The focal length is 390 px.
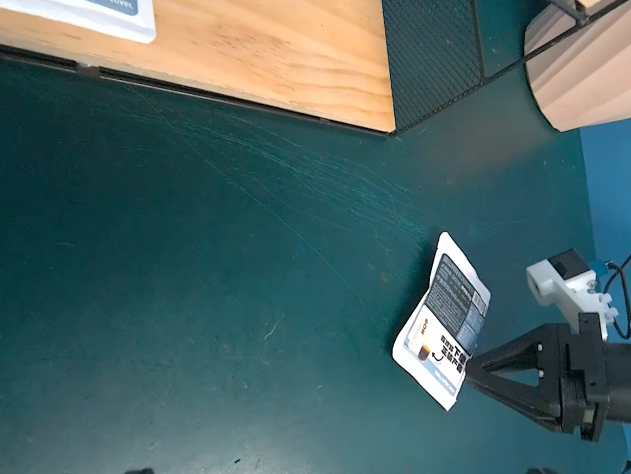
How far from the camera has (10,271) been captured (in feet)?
0.598

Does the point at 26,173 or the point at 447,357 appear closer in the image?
the point at 26,173

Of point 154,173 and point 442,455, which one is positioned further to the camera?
point 442,455

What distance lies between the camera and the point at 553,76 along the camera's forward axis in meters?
0.451

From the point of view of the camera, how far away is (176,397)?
212mm

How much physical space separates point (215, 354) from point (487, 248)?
0.960 ft

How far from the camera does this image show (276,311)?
0.821ft

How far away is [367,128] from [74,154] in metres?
0.199

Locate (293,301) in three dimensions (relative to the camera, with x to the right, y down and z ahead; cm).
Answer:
(-1.4, 4.1, 25.8)

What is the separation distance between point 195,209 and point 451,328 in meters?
0.237

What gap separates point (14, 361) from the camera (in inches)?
7.04

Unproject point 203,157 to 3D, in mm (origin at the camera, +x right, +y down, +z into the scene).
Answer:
(-66, -44, 238)

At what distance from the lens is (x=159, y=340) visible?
0.211 meters

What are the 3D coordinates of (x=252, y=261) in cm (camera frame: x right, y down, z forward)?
(-3.8, 1.5, 24.6)

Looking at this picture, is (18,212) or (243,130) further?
(243,130)

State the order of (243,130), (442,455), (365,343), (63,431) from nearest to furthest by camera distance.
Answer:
1. (63,431)
2. (243,130)
3. (365,343)
4. (442,455)

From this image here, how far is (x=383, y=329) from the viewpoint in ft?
0.979

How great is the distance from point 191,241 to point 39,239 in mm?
69

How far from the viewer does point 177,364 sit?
0.214m

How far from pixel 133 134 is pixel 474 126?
331mm

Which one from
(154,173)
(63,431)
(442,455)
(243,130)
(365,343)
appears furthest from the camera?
(442,455)

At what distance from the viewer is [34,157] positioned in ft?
0.633
